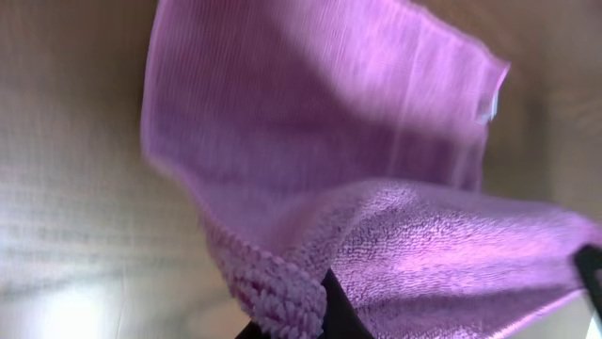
**Question:** From where this photo was taken, how far away is pixel (217, 53)?
(a) 16.1 cm
(b) 9.6 cm
**Answer:** (a)

**Question:** Pixel (387, 31) is how far from the camera?
(a) 8.1 cm
(b) 35.9 cm
(c) 21.8 cm
(d) 13.3 cm
**Answer:** (c)

**Question:** Pixel (2, 224) and pixel (508, 196): which of them is farther from the lens?
(a) pixel (2, 224)
(b) pixel (508, 196)
**Answer:** (b)

